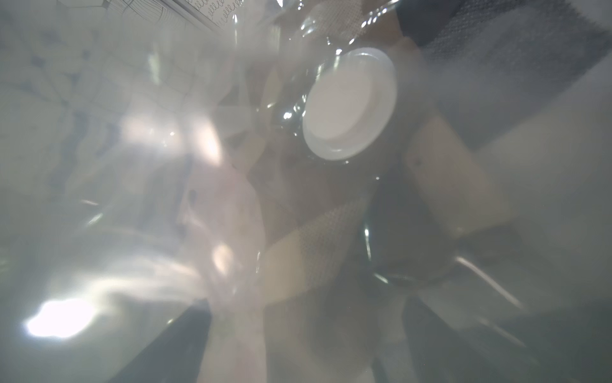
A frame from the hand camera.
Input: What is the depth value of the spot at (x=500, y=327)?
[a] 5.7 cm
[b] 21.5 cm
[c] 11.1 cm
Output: [c]
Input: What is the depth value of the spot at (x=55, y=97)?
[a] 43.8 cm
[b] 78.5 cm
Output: [a]
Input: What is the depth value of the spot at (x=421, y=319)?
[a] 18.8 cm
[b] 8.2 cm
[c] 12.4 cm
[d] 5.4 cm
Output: [b]
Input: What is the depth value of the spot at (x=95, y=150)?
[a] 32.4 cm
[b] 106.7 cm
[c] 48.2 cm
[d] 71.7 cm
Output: [c]
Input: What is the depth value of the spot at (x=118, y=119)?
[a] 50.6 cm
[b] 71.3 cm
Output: [a]
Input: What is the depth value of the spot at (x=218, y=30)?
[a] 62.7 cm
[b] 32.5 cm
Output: [a]
